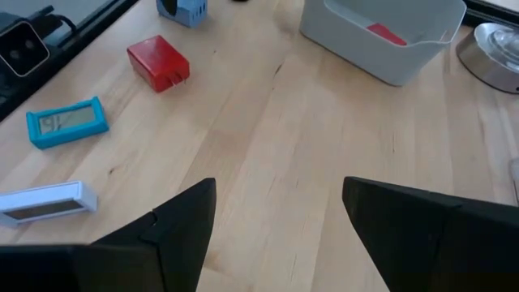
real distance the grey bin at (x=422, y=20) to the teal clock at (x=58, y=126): 50.3 cm
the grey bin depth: 40.5 cm
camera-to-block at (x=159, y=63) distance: 29.1 cm
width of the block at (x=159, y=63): 6.2 cm
